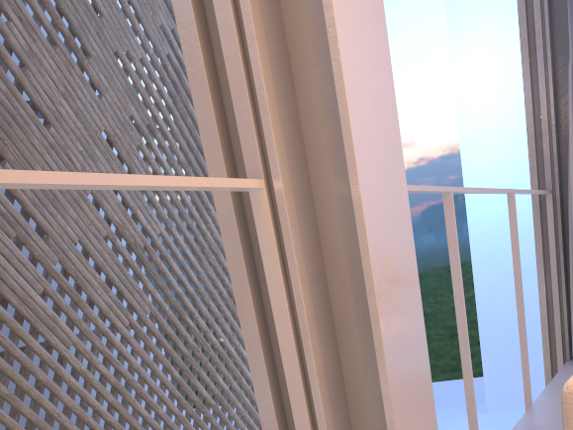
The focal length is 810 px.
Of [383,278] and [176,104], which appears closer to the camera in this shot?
[383,278]

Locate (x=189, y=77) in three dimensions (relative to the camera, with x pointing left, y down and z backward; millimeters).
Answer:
(90, -117, -932)

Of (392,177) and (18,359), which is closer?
(392,177)

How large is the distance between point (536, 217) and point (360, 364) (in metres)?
1.79

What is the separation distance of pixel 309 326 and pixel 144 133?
10.6 ft

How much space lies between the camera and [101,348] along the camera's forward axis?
3.25m

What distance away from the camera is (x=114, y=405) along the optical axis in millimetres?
3222

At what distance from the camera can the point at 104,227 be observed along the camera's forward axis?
138 inches

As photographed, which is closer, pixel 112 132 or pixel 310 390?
pixel 310 390

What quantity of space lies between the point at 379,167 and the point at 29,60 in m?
2.62

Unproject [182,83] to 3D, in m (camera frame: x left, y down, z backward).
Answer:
(0.47, -0.55, -4.55)

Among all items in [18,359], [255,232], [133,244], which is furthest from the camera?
[133,244]

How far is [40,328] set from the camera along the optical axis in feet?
9.64

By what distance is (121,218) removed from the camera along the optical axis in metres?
3.65

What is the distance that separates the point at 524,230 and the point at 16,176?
853cm

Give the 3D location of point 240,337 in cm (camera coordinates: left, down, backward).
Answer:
(25, 59, -452)

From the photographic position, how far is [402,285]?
3.07 ft

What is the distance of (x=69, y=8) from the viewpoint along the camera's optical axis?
3.70 m

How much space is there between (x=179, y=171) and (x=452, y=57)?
5.36 meters

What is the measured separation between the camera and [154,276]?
3.79 meters

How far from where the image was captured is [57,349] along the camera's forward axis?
118 inches

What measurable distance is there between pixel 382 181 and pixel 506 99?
822cm

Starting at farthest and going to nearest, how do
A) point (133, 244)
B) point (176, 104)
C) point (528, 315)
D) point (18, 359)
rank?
point (528, 315)
point (176, 104)
point (133, 244)
point (18, 359)
